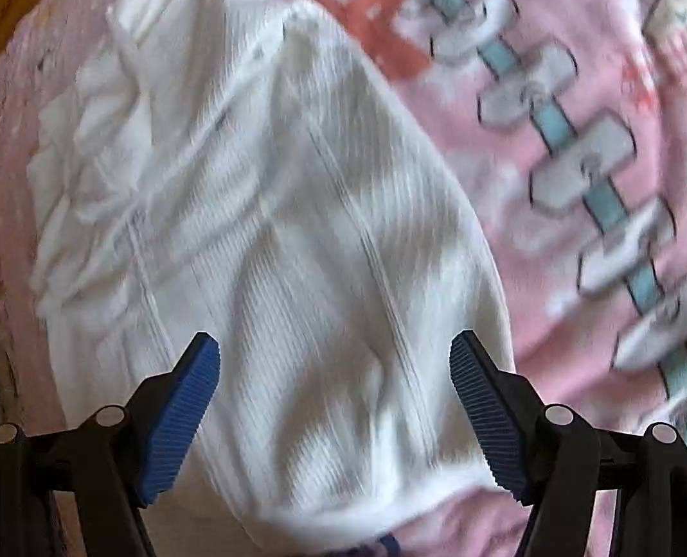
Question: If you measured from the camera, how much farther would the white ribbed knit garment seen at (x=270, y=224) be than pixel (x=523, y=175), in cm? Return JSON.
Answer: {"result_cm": 8.0}

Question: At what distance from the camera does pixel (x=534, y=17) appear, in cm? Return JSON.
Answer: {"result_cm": 21.5}

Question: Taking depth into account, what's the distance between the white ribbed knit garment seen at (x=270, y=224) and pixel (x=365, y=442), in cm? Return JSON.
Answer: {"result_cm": 17.9}

